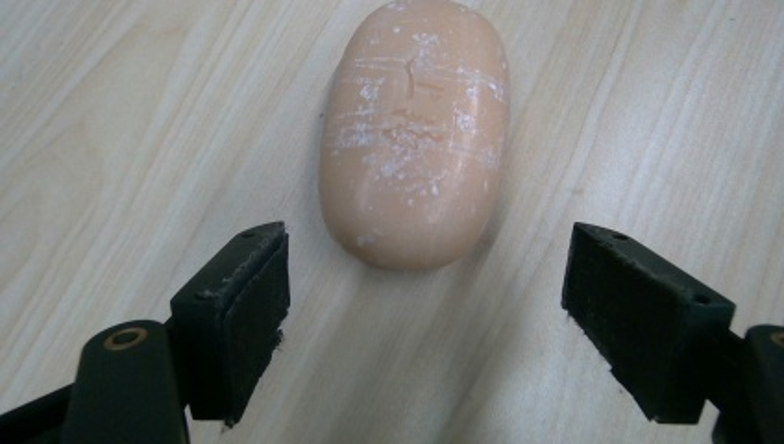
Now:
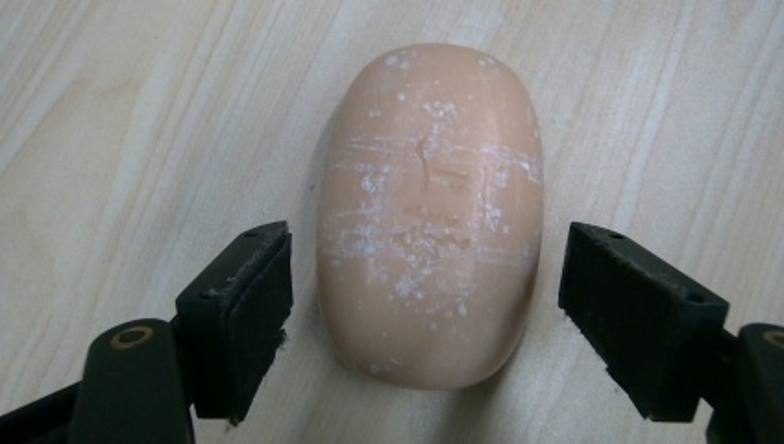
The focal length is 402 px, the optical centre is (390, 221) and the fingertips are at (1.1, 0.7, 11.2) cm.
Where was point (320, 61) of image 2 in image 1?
[336, 18]
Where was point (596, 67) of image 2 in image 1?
[562, 35]
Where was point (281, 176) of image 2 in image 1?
[297, 106]
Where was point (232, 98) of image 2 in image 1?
[261, 43]
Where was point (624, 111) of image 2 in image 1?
[583, 73]
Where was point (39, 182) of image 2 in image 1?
[99, 101]
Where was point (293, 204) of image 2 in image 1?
[304, 128]
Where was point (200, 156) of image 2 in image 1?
[231, 86]
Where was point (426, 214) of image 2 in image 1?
[409, 115]
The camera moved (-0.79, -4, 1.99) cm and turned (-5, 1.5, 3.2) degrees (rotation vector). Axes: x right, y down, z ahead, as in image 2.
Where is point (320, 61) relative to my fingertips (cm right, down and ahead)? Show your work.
Match in image 1: (336, 18)
Lens distortion: small
Without the rotation = (336, 18) rotated by (5, -1.5, -3.2) degrees = (309, -25)
Disparity in y = -25 − 61 = -86 px
Pixels from centre = -25 − 221 = -246 px
Depth = (focal length × move down − pixels from centre × move ahead) / disparity = (402 × (-4) − (-246) × 1.99) / (-86) = (-1608 − (-489.54)) / (-86) = -1118.46 / (-86) = 13.0 cm
Right of the camera = (x − centre x) × depth / focal length = (320 − 390) × 13.0 / 402 = -2.3 cm
Down from the camera = (y − centre y) × depth / focal length = (61 − 221) × 13.0 / 402 = -5.2 cm
From the fingertips = (right, down, depth) − fingertips = (-2.3, -5.2, 13.0) − (1.1, 0.7, 11.2) = (-3.4, -5.9, 1.8) cm
Would closing now pinch that exact spot? no
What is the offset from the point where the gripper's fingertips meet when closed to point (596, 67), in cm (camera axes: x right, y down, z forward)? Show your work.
Match in image 1: (562, 35)
Lens distortion: small
Without the rotation = (562, 35) rotated by (5, -1.5, -3.2) degrees = (545, -17)
Disparity in y = -17 − 67 = -84 px
Pixels from centre = -17 − 221 = -238 px
Depth = (focal length × move down − pixels from centre × move ahead) / disparity = (402 × (-4) − (-238) × 1.99) / (-84) = (-1608 − (-473.62)) / (-84) = -1134.38 / (-84) = 13.5 cm
Right of the camera ≈ 7.0 cm
Down from the camera ≈ -5.3 cm
From the fingertips = (right, down, depth) − fingertips = (7.0, -5.3, 13.5) − (1.1, 0.7, 11.2) = (5.9, -6.0, 2.3) cm
Would closing now pinch that exact spot? no
